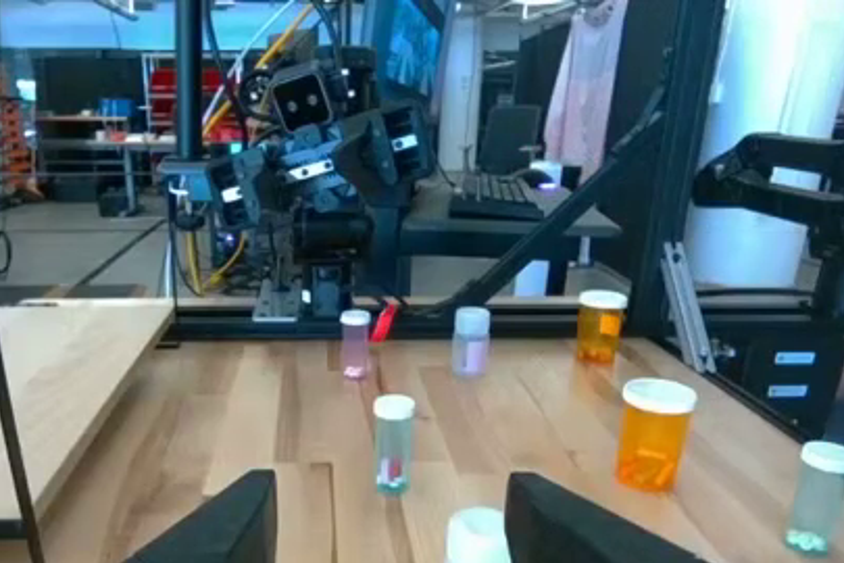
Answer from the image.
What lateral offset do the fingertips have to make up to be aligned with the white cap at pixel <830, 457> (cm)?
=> Close to 23cm to the right.
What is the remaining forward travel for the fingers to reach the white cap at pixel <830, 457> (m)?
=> About 0.19m.
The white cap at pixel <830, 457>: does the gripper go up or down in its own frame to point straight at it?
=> Move down.
